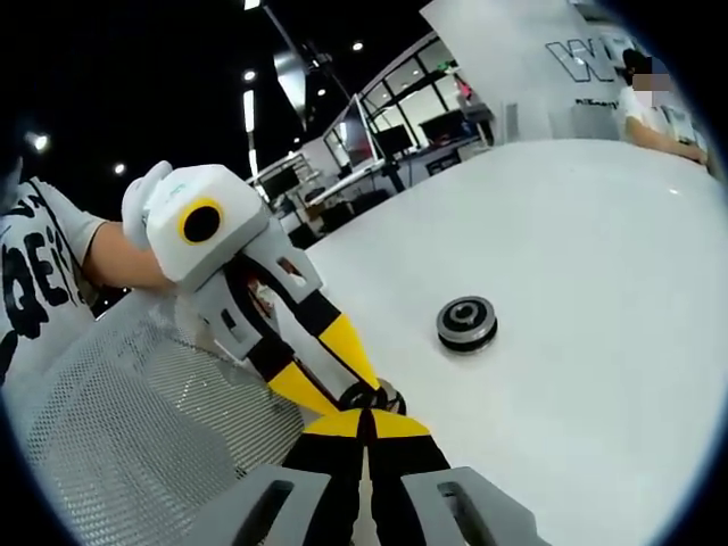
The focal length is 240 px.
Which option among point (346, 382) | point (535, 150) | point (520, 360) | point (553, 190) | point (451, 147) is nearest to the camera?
point (520, 360)

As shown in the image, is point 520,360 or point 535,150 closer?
point 520,360

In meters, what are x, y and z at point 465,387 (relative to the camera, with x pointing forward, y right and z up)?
(0.125, 0.058, -0.058)

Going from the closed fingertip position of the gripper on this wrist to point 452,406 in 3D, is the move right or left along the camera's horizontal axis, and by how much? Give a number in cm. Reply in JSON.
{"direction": "right", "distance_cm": 4.4}

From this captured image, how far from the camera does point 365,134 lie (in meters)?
0.61

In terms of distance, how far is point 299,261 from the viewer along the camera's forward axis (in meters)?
0.15

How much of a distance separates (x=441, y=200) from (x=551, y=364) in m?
0.37

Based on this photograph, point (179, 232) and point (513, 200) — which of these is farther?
point (513, 200)

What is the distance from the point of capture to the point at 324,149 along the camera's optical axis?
3.58 m

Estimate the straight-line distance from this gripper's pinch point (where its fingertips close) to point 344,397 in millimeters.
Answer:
26

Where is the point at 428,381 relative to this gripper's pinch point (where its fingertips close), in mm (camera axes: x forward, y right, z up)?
(16, 35, 3)

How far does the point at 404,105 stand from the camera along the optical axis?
8.470 feet

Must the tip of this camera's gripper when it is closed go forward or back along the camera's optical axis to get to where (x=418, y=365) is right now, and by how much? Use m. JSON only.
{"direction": "forward", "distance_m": 0.031}

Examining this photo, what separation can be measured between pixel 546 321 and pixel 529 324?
1.3 cm

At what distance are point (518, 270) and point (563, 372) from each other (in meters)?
0.10

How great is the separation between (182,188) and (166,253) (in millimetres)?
36

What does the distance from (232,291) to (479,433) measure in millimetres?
166

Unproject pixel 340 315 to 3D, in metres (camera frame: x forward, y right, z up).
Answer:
(0.139, -0.015, -0.015)

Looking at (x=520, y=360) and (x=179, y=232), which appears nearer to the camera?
(x=179, y=232)

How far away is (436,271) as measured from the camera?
23.5 centimetres

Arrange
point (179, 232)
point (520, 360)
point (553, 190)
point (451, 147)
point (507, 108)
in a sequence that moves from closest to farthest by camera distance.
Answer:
point (179, 232) < point (520, 360) < point (553, 190) < point (507, 108) < point (451, 147)

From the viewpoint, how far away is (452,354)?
0.488 ft

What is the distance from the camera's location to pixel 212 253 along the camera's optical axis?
0.378 ft

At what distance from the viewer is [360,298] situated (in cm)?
26.5

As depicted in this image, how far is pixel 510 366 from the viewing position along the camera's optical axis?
4.66 inches

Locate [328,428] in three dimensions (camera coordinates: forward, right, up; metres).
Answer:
(0.080, -0.014, -0.052)

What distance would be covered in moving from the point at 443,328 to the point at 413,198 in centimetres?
43.7
